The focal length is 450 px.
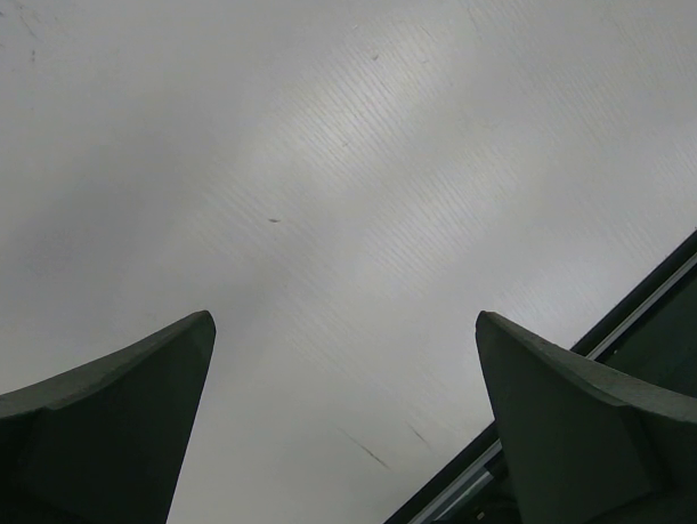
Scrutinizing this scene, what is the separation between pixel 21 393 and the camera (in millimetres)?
84

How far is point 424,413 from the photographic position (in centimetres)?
38.4

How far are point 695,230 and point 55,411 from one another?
0.490 meters

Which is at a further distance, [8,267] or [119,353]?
[8,267]

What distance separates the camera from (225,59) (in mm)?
292

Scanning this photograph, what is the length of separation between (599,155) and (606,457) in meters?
0.349

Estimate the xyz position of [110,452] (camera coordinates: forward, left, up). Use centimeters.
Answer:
(8.7, 4.7, -3.8)

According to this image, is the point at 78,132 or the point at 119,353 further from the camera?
the point at 78,132

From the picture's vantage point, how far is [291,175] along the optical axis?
317 millimetres

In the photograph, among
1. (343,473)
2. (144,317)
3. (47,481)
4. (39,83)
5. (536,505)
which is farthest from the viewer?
(343,473)

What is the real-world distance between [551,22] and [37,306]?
1.370ft

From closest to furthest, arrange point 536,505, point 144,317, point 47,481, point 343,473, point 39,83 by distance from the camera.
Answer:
point 47,481 → point 536,505 → point 39,83 → point 144,317 → point 343,473

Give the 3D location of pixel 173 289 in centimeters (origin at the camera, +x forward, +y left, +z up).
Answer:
(31.7, 12.4, -2.0)

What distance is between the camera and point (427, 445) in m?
0.392

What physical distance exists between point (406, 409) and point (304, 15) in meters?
0.309

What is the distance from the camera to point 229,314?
1.081 ft

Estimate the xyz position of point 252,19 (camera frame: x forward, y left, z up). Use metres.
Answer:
(0.289, 0.062, 0.156)

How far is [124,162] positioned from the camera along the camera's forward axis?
293 mm

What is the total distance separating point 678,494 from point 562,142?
0.342m

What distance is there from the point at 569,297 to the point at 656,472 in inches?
14.06

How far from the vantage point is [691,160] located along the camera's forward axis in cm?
38.1

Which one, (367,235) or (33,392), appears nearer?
(33,392)

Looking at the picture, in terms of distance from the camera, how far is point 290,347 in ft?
1.133
